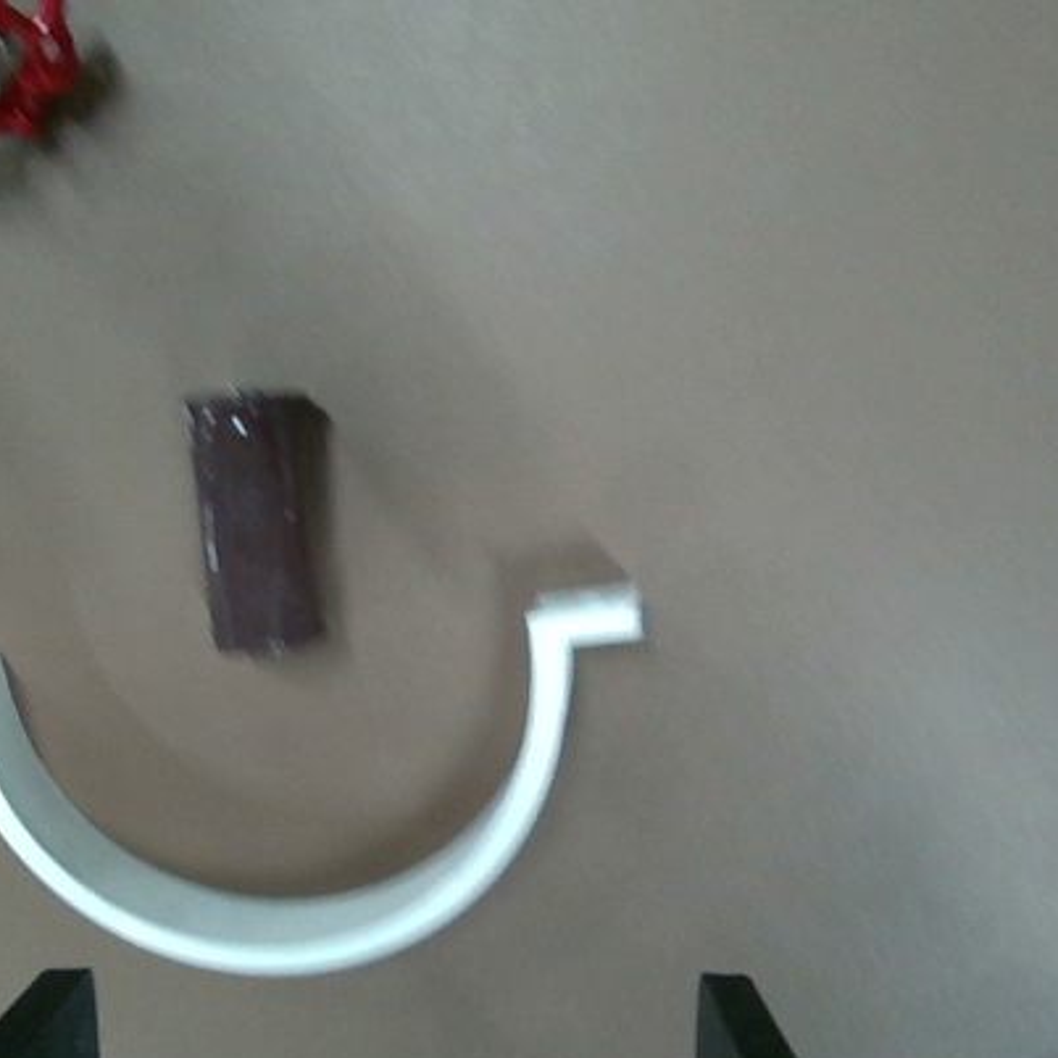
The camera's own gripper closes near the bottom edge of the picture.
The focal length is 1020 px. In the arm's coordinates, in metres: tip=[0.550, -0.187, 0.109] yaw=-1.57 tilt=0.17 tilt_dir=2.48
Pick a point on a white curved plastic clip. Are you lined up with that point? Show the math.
White curved plastic clip: pixel (193, 922)
Spot straight below the gripper: (467, 777)
Gap right in the image ≈ -0.074 m
Gap up in the image ≈ -0.038 m
Image right, in the arm's axes = (cos(yaw), sin(yaw)) = (cos(-1.57), sin(-1.57)) = (0.001, -1.000)
Image up, in the arm's axes = (-sin(yaw), cos(yaw)) = (1.000, 0.001)
Move = gap right · image right + gap up · image up = -0.074 · (0.001, -1.000) + (-0.038) · (1.000, 0.001) = (-0.038, 0.074) m
Target = tip + move = (0.550, -0.187) + (-0.038, 0.074) = (0.512, -0.113) m
Distance to move = √((-0.038)² + 0.074²) = 0.083 m
Lined up (within 0.02 m)? 0.083 ≥ 0.02, so no
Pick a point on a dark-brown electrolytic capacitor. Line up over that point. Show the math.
Dark-brown electrolytic capacitor: pixel (256, 440)
Spot straight below the gripper: (467, 777)
Gap right in the image ≈ -0.045 m
Gap up in the image ≈ 0.091 m
Image right, in the arm's axes = (cos(yaw), sin(yaw)) = (cos(-1.57), sin(-1.57)) = (0.001, -1.000)
Image up, in the arm's axes = (-sin(yaw), cos(yaw)) = (1.000, 0.001)
Move = gap right · image right + gap up · image up = -0.045 · (0.001, -1.000) + 0.091 · (1.000, 0.001) = (0.091, 0.045) m
Target = tip + move = (0.550, -0.187) + (0.091, 0.045) = (0.641, -0.142) m
Distance to move = √(0.091² + 0.045²) = 0.102 m
Already lined up (within 0.02 m)? 0.102 ≥ 0.02, so no
